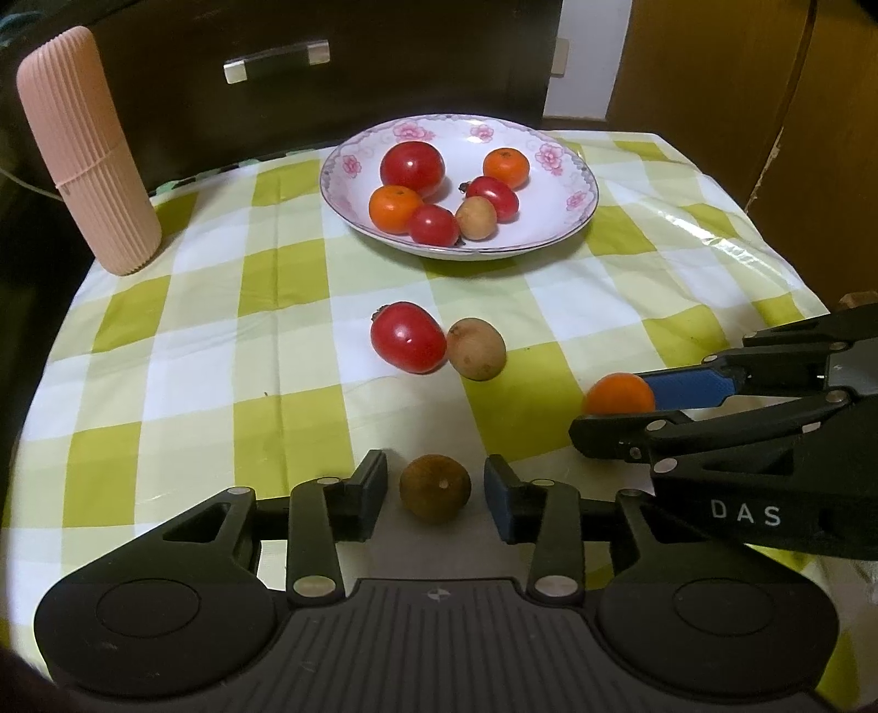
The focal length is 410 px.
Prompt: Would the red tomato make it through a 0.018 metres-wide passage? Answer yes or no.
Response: No.

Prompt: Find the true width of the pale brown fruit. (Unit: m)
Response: 0.027

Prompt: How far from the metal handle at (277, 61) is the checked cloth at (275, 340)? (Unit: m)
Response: 0.250

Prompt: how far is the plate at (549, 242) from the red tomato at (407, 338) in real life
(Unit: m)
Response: 0.092

